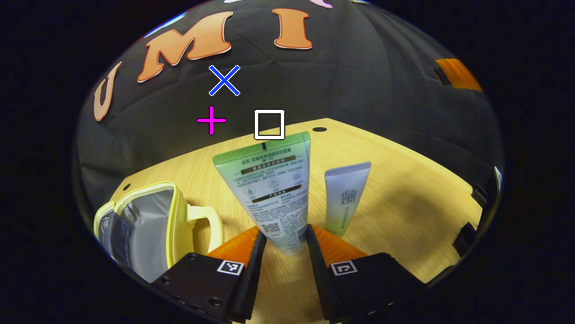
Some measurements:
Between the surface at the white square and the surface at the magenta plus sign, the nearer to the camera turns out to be the surface at the magenta plus sign.
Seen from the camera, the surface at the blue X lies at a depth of 39.2 cm.
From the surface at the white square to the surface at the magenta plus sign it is 23.9 cm.
